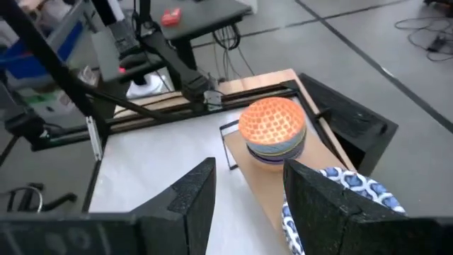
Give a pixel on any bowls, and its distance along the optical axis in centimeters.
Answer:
(272, 127), 41.1 centimetres
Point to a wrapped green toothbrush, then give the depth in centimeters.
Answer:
I can't answer that: there isn't a wrapped green toothbrush in the photo.
